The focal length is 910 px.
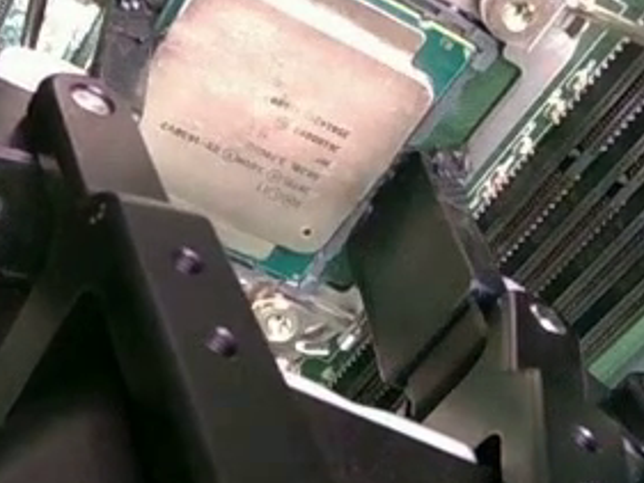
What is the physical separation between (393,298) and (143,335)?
0.070m

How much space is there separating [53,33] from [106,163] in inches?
2.03

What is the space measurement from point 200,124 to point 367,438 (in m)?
0.068

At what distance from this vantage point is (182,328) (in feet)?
0.254

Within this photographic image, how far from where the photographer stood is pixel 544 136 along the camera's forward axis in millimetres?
157

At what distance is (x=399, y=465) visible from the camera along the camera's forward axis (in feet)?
0.299

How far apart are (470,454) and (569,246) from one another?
75mm

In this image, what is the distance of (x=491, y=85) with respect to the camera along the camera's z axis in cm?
15.0

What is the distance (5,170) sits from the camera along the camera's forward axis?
99 millimetres

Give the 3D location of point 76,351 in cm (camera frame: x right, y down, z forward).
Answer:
(-2.4, 1.1, 8.7)

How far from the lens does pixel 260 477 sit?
2.73 inches

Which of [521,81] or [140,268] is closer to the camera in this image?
[140,268]

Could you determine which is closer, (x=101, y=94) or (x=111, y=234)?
(x=111, y=234)

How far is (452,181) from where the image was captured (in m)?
0.150

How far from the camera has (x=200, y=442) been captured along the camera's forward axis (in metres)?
0.069

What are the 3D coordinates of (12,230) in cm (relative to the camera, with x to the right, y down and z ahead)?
(-3.5, -0.1, 10.1)

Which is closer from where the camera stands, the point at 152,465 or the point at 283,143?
the point at 152,465
